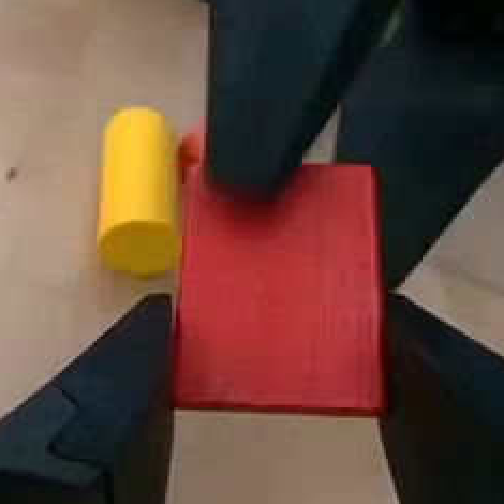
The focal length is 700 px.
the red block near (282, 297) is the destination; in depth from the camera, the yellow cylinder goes closer
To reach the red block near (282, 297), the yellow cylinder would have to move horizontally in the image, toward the right.
